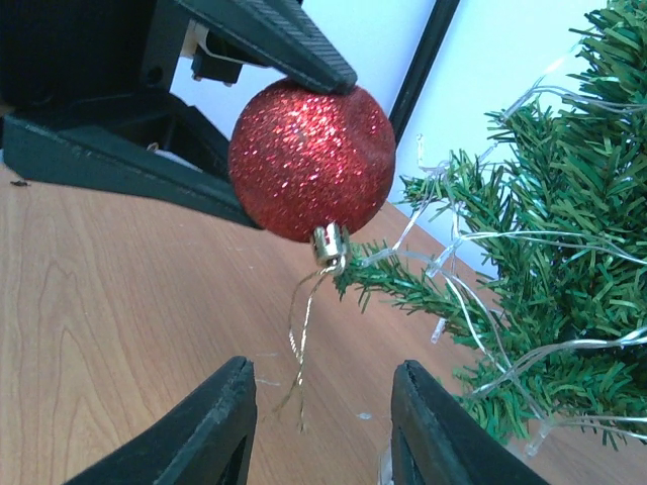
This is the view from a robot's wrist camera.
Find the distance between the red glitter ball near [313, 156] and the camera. 99 mm.
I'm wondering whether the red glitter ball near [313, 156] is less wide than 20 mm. No.
